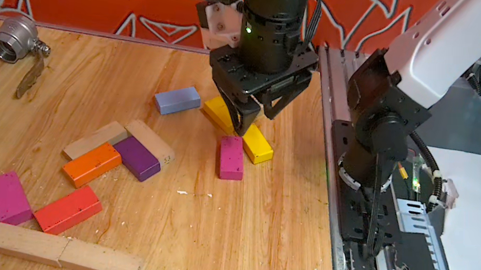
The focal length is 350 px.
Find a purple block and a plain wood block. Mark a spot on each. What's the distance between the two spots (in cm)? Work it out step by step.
Purple block: at (9, 199), depth ≈ 37.7 cm
Plain wood block: at (108, 134), depth ≈ 45.7 cm
Gap across the image ≈ 10.6 cm
Depth gap = 45.7 - 37.7 = 8.0 cm
Distance = √(gap across the image² + depth gap²) = √(10.6² + 8.0²) = 13.3 cm
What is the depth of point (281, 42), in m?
0.336
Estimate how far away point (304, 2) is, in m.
0.315
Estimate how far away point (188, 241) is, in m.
0.388
